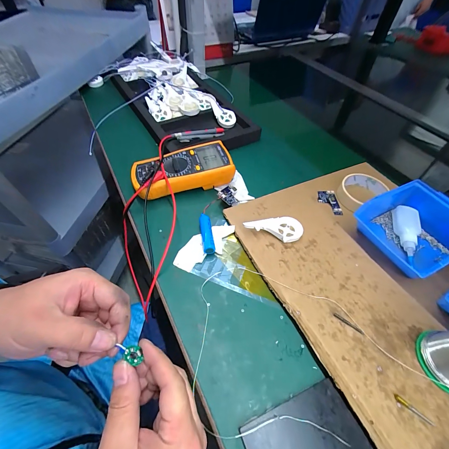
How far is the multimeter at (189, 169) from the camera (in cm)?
45.6
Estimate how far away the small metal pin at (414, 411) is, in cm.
25.0
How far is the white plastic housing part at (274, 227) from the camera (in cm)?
37.8
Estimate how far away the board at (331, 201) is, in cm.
43.7
